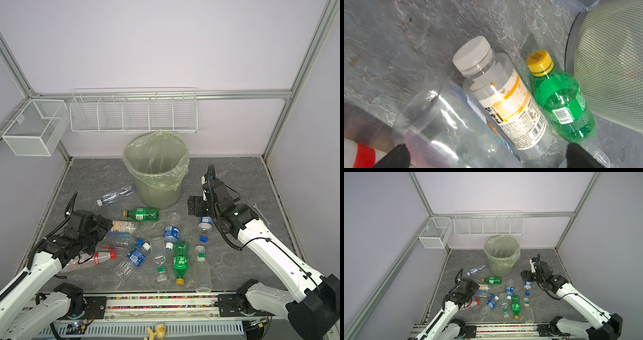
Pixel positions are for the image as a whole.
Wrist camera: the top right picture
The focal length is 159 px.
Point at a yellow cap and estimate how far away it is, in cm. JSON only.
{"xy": [540, 62], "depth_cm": 19.7}
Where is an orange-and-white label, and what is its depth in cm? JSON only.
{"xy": [502, 102], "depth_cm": 15.4}
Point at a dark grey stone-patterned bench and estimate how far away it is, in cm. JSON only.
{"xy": [365, 10], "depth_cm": 13.9}
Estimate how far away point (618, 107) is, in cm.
23.5
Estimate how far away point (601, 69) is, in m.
0.245
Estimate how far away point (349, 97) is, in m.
0.138
